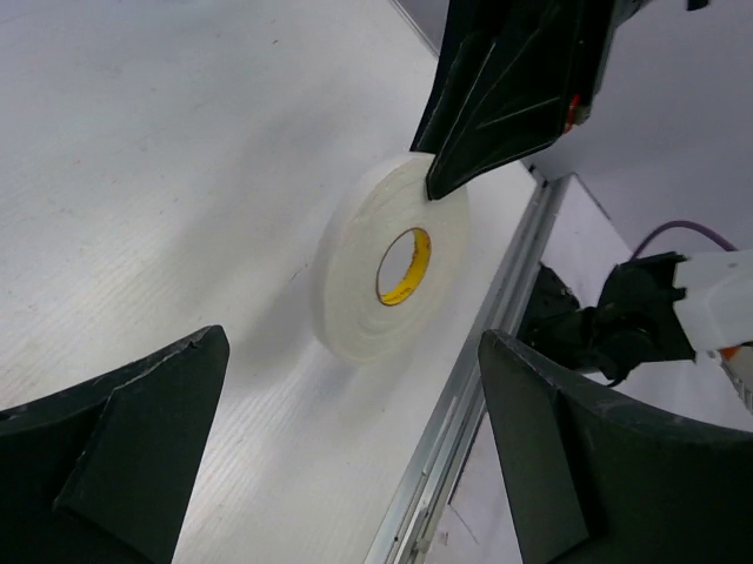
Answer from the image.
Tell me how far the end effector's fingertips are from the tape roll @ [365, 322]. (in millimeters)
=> 69
